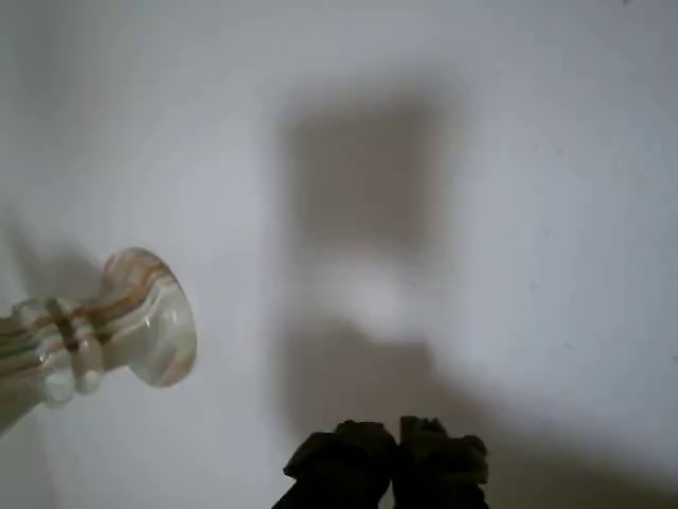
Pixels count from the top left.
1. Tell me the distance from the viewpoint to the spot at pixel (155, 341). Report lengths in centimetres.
Approximately 15.1 centimetres.
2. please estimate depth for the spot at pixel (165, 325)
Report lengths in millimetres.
Approximately 151 millimetres.
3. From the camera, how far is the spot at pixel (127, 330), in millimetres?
Approximately 144 millimetres.
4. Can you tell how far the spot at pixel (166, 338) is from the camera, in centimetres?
Approximately 15.2 centimetres.
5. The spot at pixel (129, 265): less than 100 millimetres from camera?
No.
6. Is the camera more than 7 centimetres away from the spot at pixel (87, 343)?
Yes.
